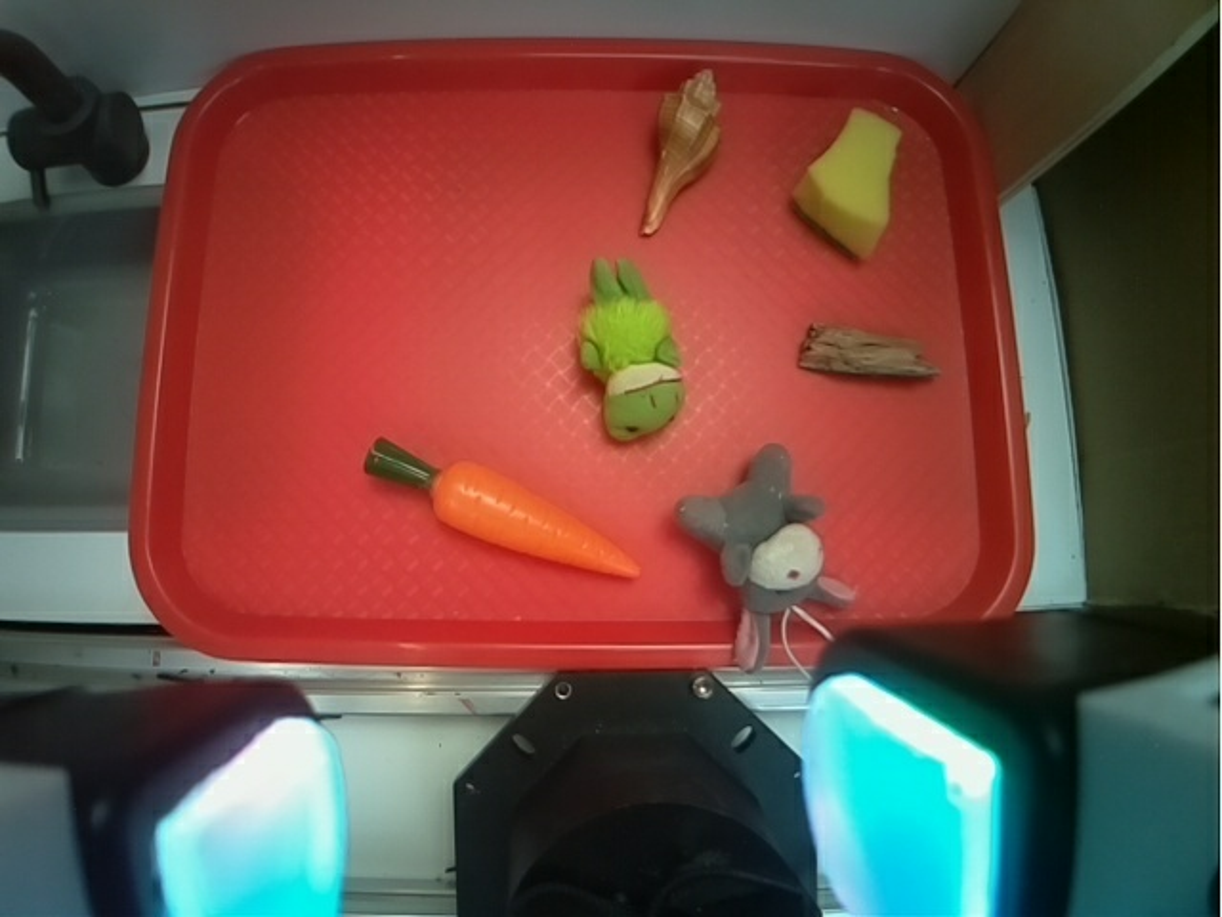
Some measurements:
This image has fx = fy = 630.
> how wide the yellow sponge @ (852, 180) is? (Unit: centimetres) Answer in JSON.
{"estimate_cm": 3.9}
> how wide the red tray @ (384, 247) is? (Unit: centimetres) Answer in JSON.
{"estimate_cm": 40.7}
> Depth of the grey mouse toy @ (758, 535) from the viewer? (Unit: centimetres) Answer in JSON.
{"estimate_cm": 25.8}
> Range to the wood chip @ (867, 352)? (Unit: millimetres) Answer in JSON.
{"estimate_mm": 286}
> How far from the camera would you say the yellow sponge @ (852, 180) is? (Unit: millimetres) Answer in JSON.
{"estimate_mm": 284}
